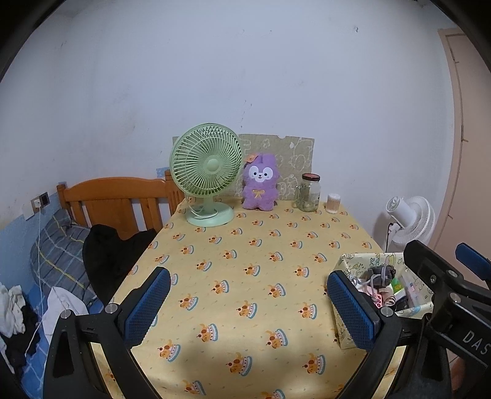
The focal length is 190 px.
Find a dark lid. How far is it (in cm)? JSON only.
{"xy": [311, 177], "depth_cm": 66.2}
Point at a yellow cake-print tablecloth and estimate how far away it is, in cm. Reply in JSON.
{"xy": [245, 245], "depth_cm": 51.6}
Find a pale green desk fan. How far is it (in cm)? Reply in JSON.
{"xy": [205, 171], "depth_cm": 48.7}
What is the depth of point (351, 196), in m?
0.806
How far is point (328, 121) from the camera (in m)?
0.667
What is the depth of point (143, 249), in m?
0.803
